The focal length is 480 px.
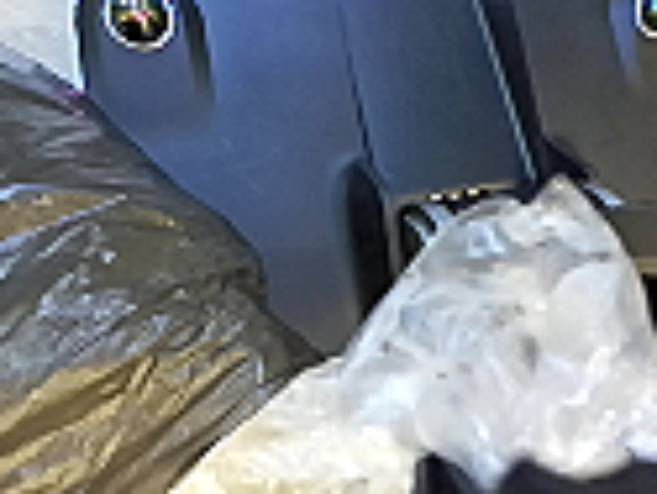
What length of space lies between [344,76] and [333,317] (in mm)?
228

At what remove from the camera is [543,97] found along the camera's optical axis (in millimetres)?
498

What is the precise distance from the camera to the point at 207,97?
427 millimetres

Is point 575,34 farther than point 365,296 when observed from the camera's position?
Yes

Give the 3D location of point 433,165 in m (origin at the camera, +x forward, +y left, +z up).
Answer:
(0.486, -0.109, 0.084)

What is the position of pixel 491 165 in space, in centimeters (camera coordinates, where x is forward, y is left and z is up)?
(50.4, -17.6, 8.8)

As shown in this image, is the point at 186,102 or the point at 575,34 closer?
the point at 186,102

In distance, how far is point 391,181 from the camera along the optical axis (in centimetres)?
47.0

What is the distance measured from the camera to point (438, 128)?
49.7 centimetres

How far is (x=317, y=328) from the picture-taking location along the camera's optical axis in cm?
40.3

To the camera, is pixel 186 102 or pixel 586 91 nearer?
pixel 186 102

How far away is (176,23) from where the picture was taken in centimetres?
42.8

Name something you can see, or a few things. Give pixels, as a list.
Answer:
- dark trash bag (70, 281)

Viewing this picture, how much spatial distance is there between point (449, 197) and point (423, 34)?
0.633 ft

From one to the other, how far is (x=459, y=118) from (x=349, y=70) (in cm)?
13.5

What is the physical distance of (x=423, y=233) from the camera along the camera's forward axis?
35.4 cm

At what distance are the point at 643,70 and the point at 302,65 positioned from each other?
405 millimetres

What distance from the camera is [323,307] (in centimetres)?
40.6
